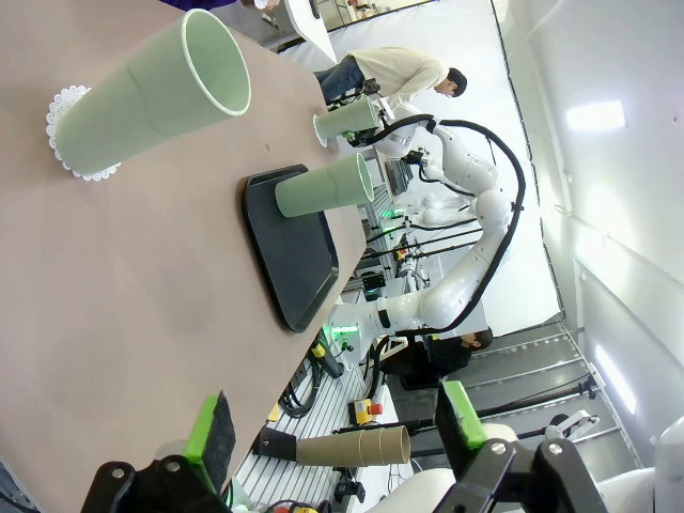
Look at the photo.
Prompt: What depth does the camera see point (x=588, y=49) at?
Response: 252cm

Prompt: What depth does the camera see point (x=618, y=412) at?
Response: 322cm

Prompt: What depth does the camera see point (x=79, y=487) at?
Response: 21cm

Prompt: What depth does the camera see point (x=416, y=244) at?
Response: 295cm

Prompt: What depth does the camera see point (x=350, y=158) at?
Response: 61cm

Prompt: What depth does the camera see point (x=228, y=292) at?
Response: 47cm

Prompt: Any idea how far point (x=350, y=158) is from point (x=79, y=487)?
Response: 57cm

